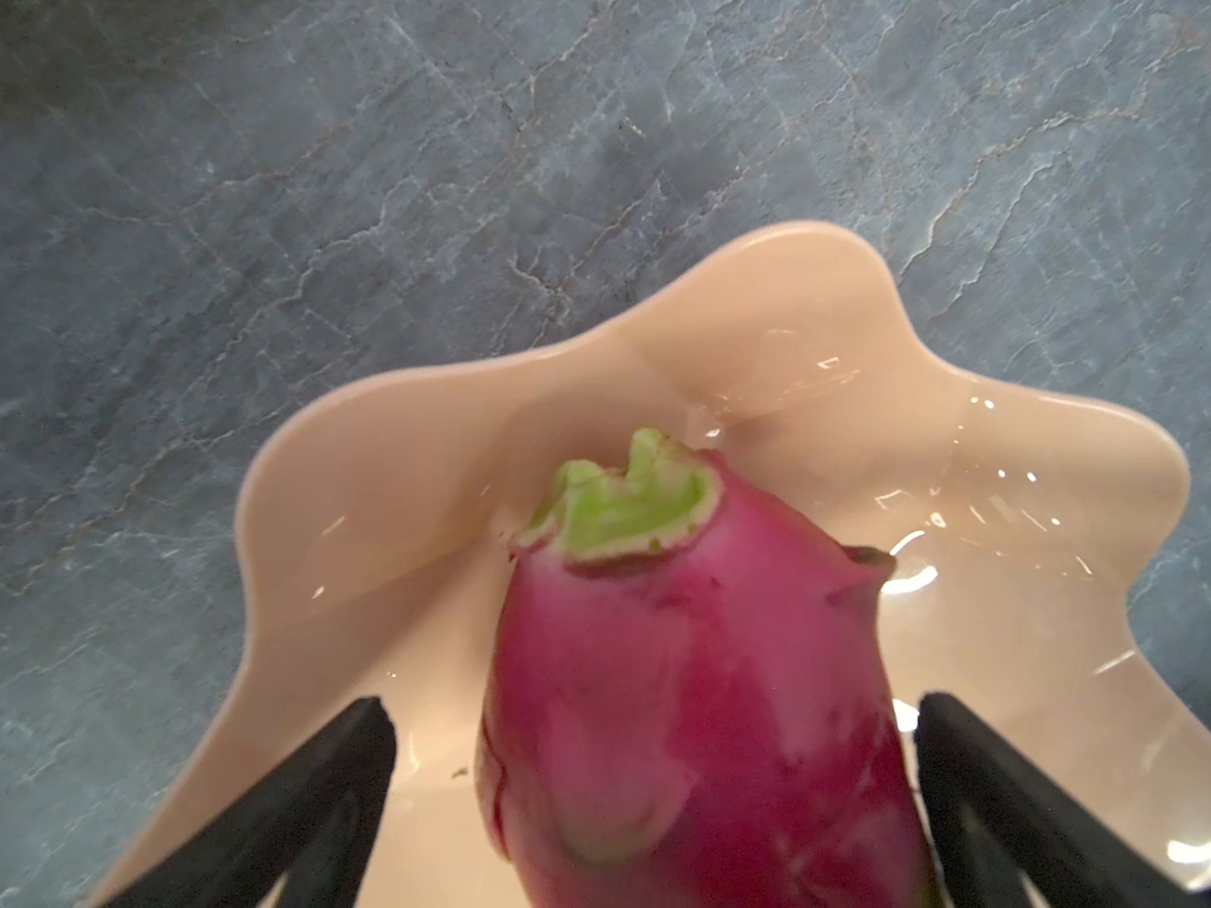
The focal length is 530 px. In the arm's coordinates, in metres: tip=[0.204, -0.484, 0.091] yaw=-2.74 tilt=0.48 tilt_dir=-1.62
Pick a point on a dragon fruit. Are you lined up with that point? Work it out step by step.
Dragon fruit: pixel (692, 759)
Where the gripper would land: (632, 736)
Error right in the image ≈ 0.003 m
Error up in the image ≈ 0.010 m (measured parallel to the ground, though from here the point appears below the landing spot)
Image right, in the arm's axes = (cos(yaw), sin(yaw)) = (cos(-2.74), sin(-2.74)) = (-0.920, -0.391)
Image up, in the arm's axes = (-sin(yaw), cos(yaw)) = (0.391, -0.920)
Move = error right × image right + error up × image up = 0.003 × (-0.920, -0.391) + 0.010 × (0.391, -0.920) = (0.001, -0.010) m
New position = tip + move = (0.204, -0.484) + (0.001, -0.010) = (0.205, -0.494) m
Length of the move = √(0.001² + (-0.010)²) = 0.010 m
Lined up (within 0.02 m)? 0.010 < 0.02, so yes
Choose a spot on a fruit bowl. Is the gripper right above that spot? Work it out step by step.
Fruit bowl: pixel (1017, 490)
Where the gripper would land: (632, 736)
Error right in the image ≈ 0.107 m
Error up in the image ≈ 0.034 m
Image right, in the arm's axes = (cos(yaw), sin(yaw)) = (cos(-2.74), sin(-2.74)) = (-0.920, -0.391)
Image up, in the arm's axes = (-sin(yaw), cos(yaw)) = (0.391, -0.920)
Move = error right × image right + error up × image up = 0.107 × (-0.920, -0.391) + 0.034 × (0.391, -0.920) = (-0.085, -0.073) m
New position = tip + move = (0.204, -0.484) + (-0.085, -0.073) = (0.119, -0.557) m
Length of the move = √((-0.085)² + (-0.073)²) = 0.112 m
Lined up (within 0.02 m)? 0.112 ≥ 0.02, so no
